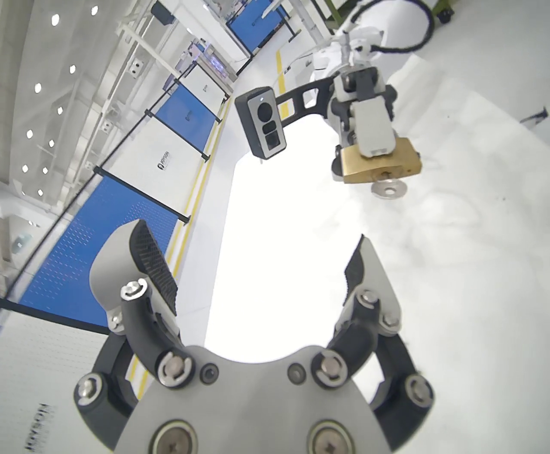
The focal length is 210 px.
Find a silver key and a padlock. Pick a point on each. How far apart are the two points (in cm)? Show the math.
Silver key: pixel (387, 189), depth ≈ 13.2 cm
Padlock: pixel (380, 162), depth ≈ 12.8 cm
Difference across the image ≈ 1.8 cm
Depth difference = 13.2 - 12.8 = 0.4 cm
Straight-line distance = √(difference across the image² + depth difference²) = √(1.8² + 0.4²) = 1.8 cm
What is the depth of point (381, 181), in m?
0.131
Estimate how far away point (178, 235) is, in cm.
258.3
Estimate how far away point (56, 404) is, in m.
1.223
